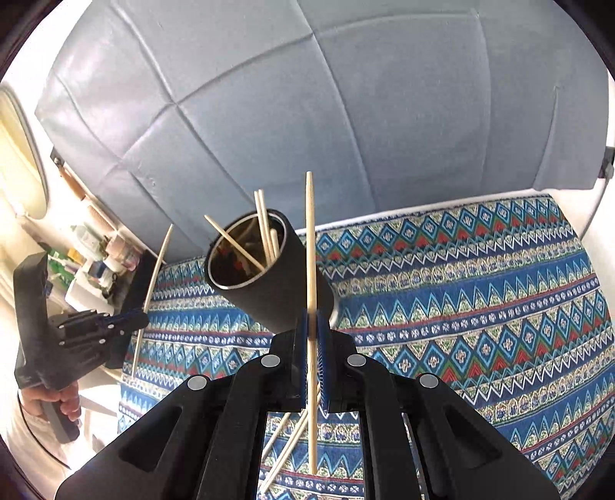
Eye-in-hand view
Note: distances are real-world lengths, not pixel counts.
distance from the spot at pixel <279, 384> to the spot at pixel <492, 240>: 38.2 centimeters.
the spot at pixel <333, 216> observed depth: 41.1 centimeters.
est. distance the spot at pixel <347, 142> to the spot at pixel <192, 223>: 34.8 centimeters.
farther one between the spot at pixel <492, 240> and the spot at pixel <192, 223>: The spot at pixel <192, 223>.
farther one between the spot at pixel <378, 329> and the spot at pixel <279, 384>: The spot at pixel <378, 329>.
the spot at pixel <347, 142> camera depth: 29.1 centimeters.
